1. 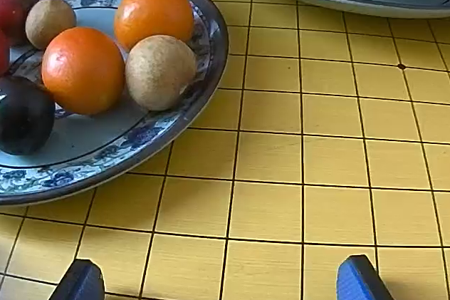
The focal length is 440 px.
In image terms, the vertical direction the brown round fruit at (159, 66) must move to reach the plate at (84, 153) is down.
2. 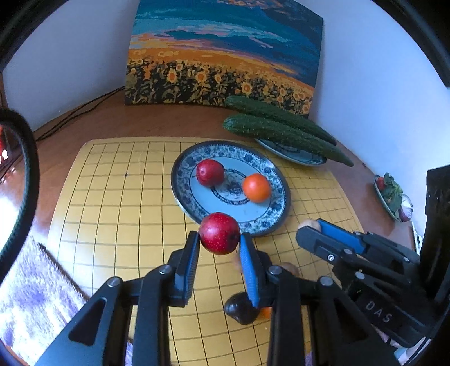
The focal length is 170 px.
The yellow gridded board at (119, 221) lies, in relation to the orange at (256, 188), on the left side of it in the image.
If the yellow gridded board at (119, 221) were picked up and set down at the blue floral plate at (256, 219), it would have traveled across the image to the right.
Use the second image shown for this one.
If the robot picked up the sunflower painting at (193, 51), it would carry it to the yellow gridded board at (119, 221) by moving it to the left in the frame.
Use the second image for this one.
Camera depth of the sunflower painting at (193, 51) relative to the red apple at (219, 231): farther.
